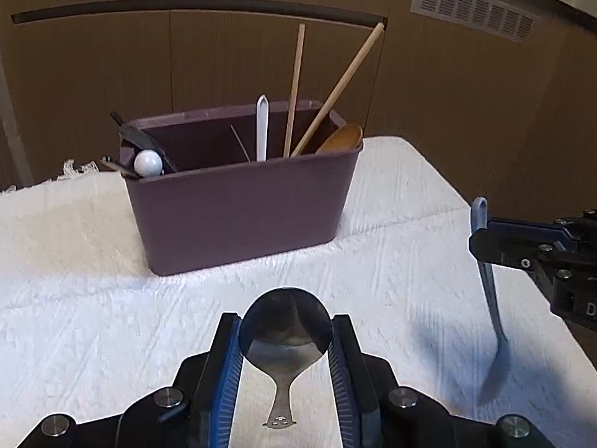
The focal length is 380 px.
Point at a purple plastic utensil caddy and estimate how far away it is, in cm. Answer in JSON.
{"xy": [228, 209], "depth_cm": 28.8}
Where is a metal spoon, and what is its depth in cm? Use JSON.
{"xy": [287, 329], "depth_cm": 11.2}
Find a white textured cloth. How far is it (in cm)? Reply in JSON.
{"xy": [56, 318], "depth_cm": 26.7}
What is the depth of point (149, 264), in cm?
31.0
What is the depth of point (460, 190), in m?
0.93
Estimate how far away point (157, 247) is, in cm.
29.1
